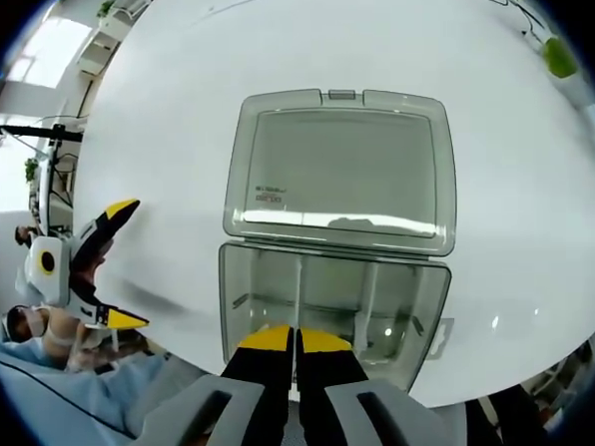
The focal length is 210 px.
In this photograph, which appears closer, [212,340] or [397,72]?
[397,72]

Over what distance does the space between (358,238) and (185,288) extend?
203mm

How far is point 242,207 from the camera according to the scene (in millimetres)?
157

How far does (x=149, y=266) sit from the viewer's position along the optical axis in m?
0.235

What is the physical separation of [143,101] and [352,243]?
38.7cm

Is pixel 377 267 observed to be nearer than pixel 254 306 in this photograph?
Yes

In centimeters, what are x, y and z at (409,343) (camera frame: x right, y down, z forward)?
(9.7, 10.2, 14.1)

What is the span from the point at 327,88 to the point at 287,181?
0.104 metres

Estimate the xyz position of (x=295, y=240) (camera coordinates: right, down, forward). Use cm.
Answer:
(-0.2, 1.2, 14.1)

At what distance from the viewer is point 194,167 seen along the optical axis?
0.207 m

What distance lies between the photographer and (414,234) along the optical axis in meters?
0.127

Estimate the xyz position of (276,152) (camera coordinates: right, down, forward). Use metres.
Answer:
(-0.016, -0.054, 0.154)

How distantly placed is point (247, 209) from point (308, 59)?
0.169 m

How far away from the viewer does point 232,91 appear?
0.194 meters

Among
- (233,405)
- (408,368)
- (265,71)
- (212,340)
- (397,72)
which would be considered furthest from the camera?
(212,340)

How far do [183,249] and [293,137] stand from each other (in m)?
0.170

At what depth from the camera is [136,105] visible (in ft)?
0.815

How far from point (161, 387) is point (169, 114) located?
0.384 metres

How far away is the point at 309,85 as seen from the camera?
0.172 metres

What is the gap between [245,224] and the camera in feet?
0.503

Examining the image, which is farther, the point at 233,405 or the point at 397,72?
the point at 397,72

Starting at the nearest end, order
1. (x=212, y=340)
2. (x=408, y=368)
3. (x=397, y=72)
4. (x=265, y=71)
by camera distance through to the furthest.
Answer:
(x=408, y=368) → (x=397, y=72) → (x=265, y=71) → (x=212, y=340)

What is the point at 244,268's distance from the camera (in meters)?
0.171
